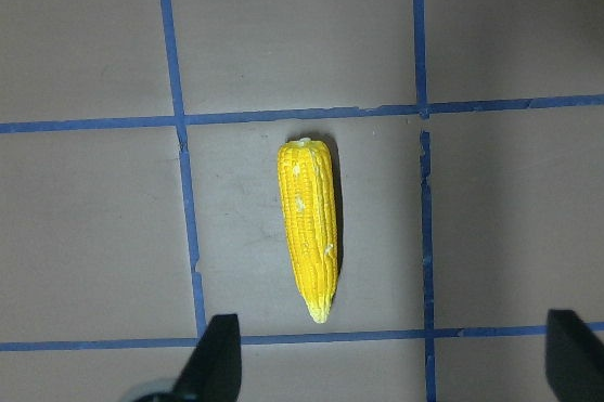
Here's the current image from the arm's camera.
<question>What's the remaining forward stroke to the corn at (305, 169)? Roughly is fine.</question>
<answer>Approx. 30 cm</answer>
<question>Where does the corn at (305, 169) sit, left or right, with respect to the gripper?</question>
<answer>Left</answer>
